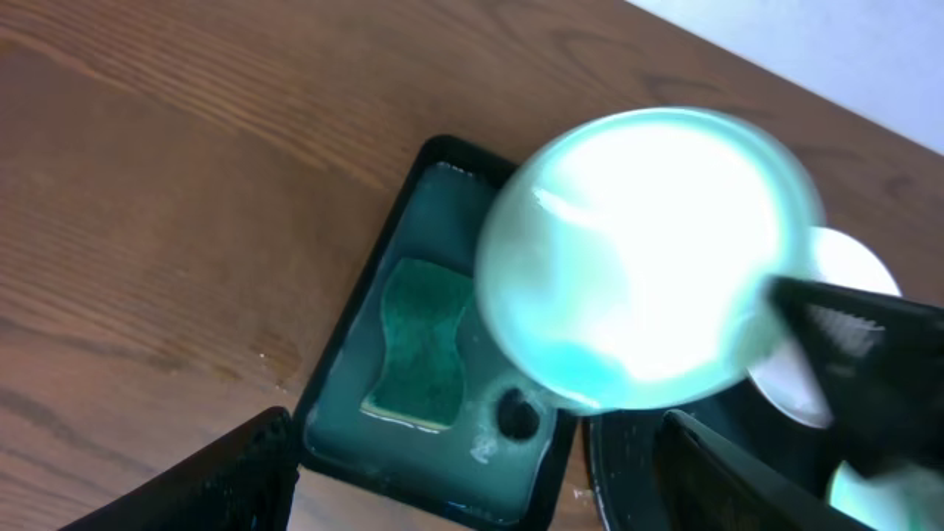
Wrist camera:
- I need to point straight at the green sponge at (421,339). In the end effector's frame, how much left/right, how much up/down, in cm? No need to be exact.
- 4 centimeters to the left; 14 centimeters down.
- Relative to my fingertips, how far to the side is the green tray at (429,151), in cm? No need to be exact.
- 4 centimeters to the left.
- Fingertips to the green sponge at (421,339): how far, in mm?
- Roughly 270 millimeters.
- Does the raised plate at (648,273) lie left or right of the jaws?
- Right.
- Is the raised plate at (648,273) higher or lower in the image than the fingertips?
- Higher.
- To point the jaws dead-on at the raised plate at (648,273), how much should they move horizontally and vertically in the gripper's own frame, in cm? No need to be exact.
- 10 centimeters to the right; 5 centimeters down.
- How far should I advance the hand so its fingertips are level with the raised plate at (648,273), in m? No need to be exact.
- Roughly 0.17 meters.
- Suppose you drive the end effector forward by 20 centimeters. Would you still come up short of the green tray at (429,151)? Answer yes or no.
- Yes.
